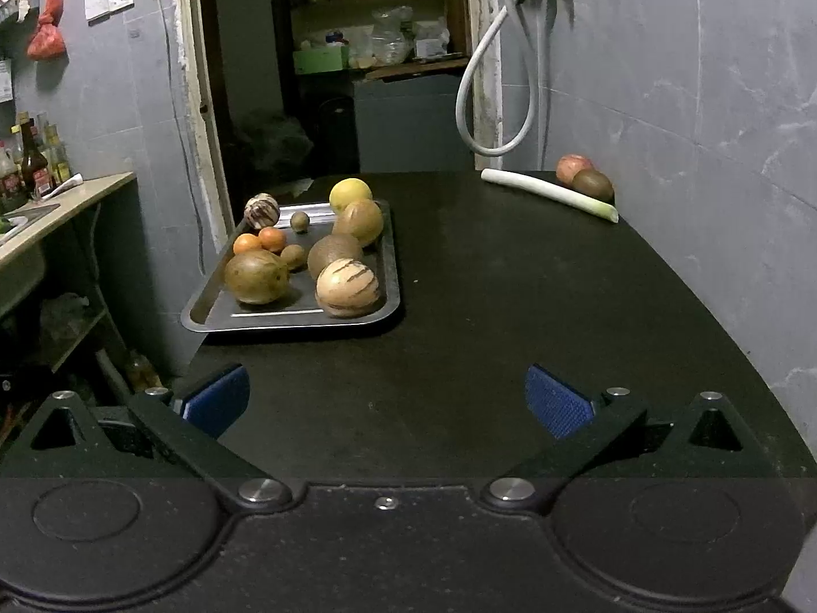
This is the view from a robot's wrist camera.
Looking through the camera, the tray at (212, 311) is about 41 cm away.
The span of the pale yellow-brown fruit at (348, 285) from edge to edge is 5 cm.
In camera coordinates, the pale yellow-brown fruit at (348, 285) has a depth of 36 cm.
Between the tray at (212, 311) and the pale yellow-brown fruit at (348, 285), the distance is 16 cm.
